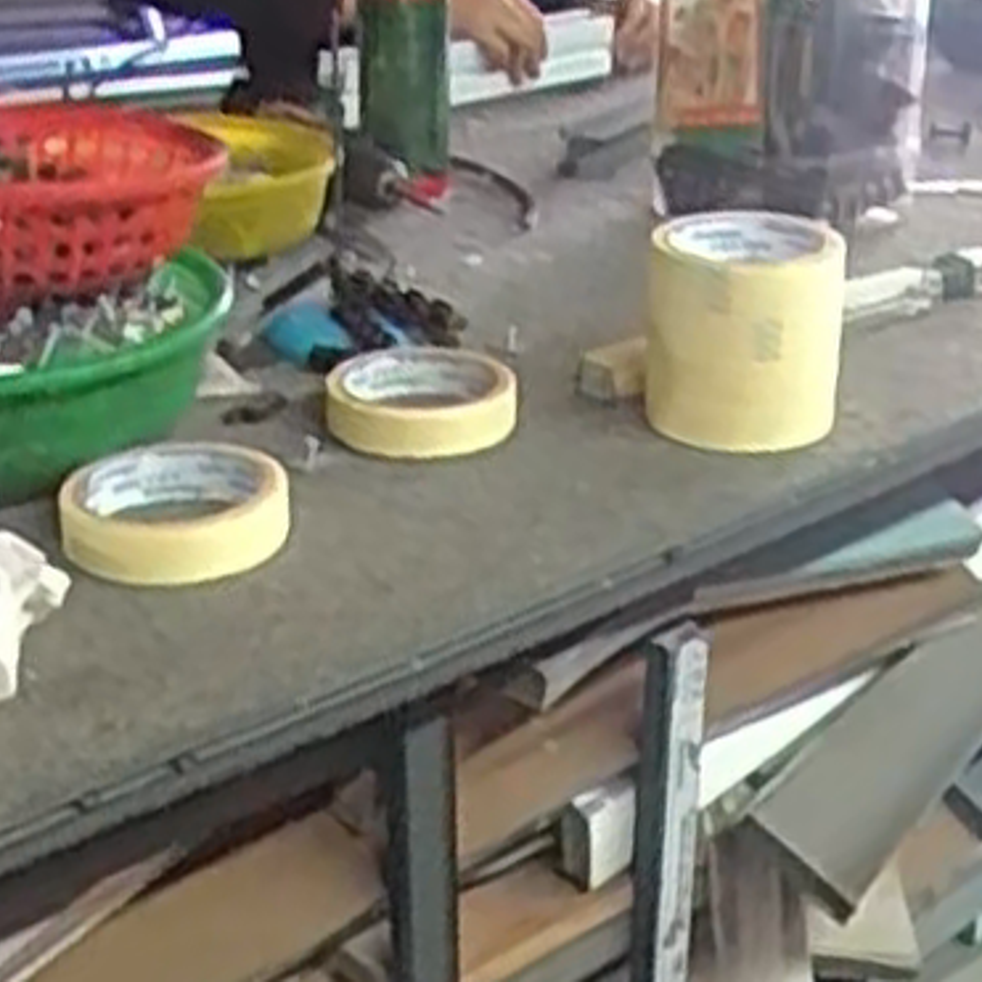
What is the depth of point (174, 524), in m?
0.765
